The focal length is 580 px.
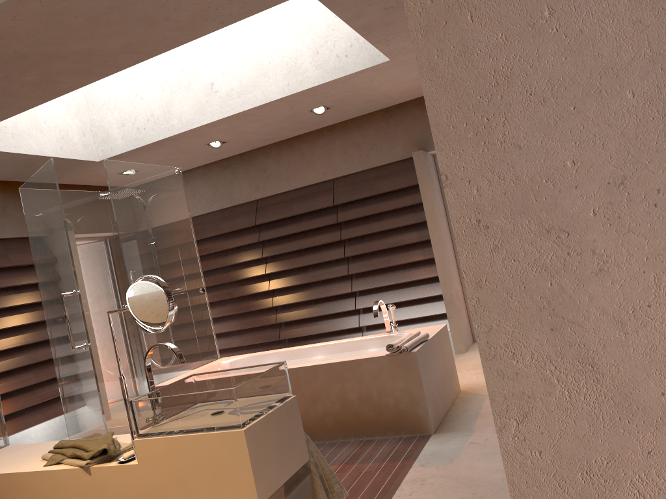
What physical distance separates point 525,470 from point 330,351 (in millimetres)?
3556

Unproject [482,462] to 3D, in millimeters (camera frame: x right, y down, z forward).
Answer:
(733, 1049, 2831)

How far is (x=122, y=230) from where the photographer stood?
13.9ft

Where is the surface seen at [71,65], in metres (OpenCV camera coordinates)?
(-1.46, -1.03, 3.24)

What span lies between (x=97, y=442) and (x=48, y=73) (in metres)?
2.20

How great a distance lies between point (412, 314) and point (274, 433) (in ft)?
13.7

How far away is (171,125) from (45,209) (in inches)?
54.7

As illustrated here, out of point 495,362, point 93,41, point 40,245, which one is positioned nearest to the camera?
point 495,362

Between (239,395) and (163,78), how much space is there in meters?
4.06

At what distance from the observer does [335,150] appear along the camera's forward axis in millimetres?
6182

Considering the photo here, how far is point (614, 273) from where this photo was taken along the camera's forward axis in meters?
0.91

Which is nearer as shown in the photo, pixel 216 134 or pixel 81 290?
pixel 81 290

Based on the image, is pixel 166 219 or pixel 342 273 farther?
pixel 342 273

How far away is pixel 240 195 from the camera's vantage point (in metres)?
6.67

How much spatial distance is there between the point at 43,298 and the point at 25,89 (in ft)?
5.72

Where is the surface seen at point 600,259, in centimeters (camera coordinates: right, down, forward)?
(43, 2, 92)

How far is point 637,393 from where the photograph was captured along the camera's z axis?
909mm

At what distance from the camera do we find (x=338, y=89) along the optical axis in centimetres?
477

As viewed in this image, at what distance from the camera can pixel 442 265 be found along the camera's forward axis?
18.3ft

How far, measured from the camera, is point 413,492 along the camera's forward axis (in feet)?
8.70

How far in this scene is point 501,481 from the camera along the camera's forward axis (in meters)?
2.58

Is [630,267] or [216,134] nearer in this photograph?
[630,267]

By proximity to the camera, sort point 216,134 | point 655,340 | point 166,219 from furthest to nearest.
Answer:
point 216,134 → point 166,219 → point 655,340
